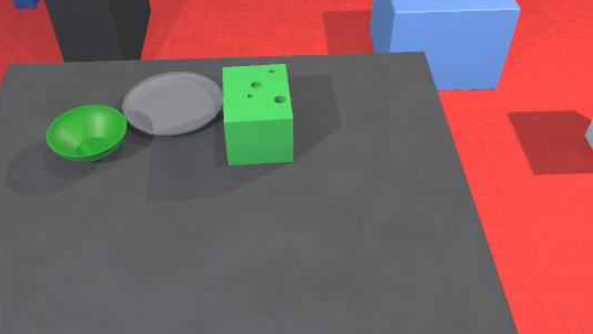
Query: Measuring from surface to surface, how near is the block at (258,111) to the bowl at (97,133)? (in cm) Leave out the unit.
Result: 12
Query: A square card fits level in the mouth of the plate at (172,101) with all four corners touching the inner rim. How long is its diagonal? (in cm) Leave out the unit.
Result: 13
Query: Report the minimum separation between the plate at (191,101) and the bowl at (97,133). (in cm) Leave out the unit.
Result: 2
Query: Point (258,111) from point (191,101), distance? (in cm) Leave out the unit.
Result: 16
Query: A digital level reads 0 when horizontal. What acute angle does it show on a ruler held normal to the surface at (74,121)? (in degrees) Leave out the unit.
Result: 37
